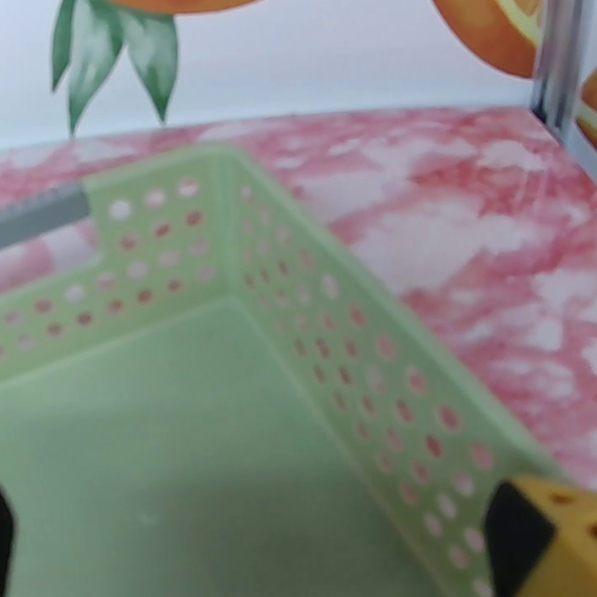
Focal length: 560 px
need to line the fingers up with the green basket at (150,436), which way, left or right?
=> Left.
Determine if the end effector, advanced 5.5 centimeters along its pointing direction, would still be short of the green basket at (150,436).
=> Yes.
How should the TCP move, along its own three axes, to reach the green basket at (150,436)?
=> Left by 4.3 centimeters, down by 7.9 centimeters, forward by 10.0 centimeters.
